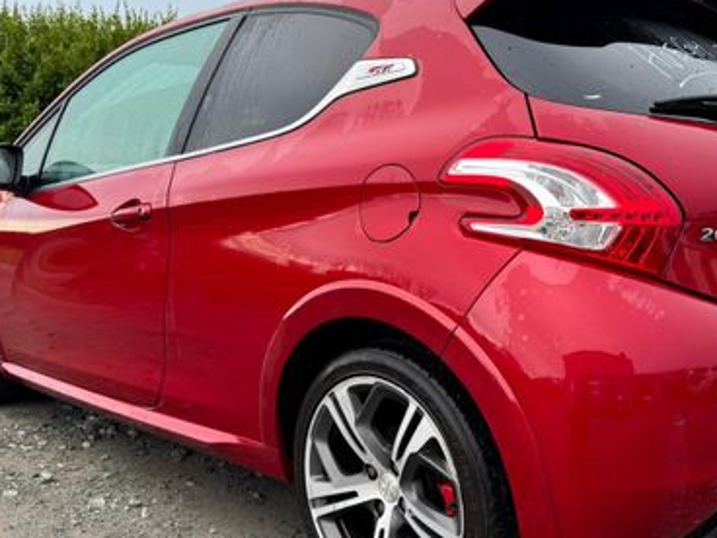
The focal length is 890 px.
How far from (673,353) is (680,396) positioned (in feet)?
0.29

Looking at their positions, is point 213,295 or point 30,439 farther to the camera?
point 30,439

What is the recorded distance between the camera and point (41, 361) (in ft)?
12.1

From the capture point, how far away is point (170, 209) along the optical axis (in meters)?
2.83

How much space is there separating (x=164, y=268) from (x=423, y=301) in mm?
1108

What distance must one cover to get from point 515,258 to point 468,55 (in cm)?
59

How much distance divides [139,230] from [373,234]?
1086 millimetres

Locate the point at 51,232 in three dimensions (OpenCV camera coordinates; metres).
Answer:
(-1.18, -0.14, 3.48)

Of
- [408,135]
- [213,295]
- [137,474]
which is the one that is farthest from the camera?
[137,474]

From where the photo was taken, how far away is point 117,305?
3072 millimetres

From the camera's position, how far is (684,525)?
189 cm

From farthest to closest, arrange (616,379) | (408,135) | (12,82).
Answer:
(12,82) → (408,135) → (616,379)

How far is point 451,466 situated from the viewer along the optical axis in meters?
2.05

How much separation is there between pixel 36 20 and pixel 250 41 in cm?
1046

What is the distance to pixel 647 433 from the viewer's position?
5.88 ft

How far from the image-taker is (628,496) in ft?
5.98

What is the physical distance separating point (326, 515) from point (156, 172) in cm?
128

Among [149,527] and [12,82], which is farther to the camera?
[12,82]

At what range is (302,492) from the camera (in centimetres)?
248

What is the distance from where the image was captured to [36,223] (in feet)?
11.9

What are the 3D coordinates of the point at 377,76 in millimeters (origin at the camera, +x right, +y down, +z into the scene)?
(50, -509, 2381)

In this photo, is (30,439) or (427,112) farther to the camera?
(30,439)

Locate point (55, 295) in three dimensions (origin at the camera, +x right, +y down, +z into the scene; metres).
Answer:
(-1.17, 0.10, 3.47)
